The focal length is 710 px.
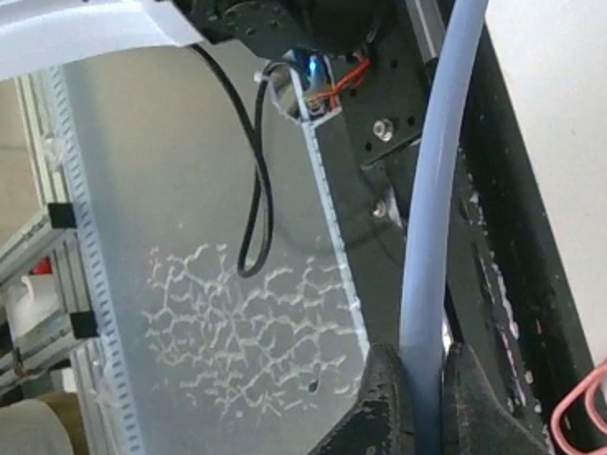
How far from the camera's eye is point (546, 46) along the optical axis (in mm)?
388

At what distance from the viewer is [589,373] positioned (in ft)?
1.22

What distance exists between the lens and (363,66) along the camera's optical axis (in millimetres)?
474

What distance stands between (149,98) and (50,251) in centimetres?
25.3

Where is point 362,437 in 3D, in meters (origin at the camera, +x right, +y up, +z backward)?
(0.008, -0.028, -0.093)

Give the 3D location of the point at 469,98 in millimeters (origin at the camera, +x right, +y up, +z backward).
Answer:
(105, 82, -446)

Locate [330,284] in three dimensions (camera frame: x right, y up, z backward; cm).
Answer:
(2.1, -4.1, -51.9)

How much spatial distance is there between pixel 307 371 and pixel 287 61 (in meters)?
0.23

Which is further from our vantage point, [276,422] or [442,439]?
[276,422]

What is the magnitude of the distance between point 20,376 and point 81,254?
0.640 ft

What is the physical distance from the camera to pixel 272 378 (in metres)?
0.57

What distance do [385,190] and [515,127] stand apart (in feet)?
0.32

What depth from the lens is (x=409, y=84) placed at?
0.45m

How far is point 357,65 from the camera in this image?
47.7cm

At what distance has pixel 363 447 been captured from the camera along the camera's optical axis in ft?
0.29

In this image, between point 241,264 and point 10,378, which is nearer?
point 241,264

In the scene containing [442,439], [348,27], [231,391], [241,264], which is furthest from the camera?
[231,391]

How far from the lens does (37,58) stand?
1.414 feet

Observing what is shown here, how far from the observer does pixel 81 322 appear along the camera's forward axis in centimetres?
79.6

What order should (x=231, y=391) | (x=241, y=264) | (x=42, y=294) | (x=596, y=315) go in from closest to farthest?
(x=596, y=315), (x=241, y=264), (x=231, y=391), (x=42, y=294)

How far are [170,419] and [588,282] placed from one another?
17.69 inches

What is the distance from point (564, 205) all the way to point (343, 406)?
225mm

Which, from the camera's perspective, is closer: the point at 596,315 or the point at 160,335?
the point at 596,315
